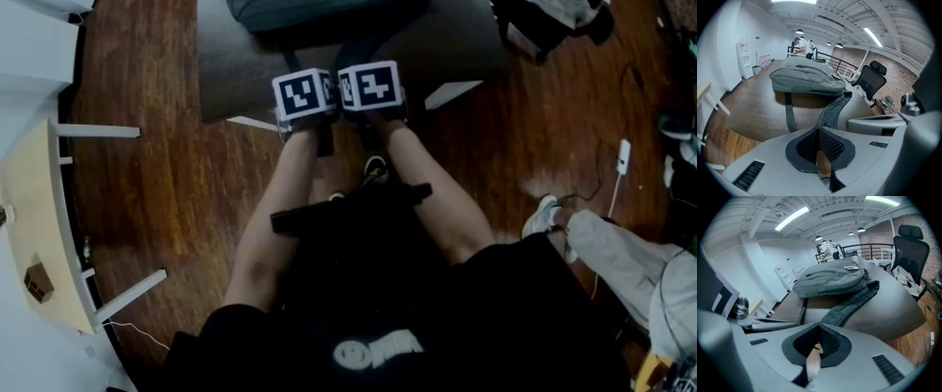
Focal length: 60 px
> Distance of the point at (801, 248) from the lens, in cm? A rough figure will do.
316 cm.
> Report the depth difference of the point at (803, 270) with respect to the point at (828, 284). Measure in cm. A rough figure will do.
297 cm.
> Compare the point at (767, 304) with the backpack at (831, 282): which one is closer to the camera?
The backpack at (831, 282).
> Is the point at (860, 272) more in the foreground than the point at (827, 333)? Return a boolean.
False
> Compute the depth of the point at (821, 276) in camera coordinates. Measure in cm. A rough figure will do.
26 cm.
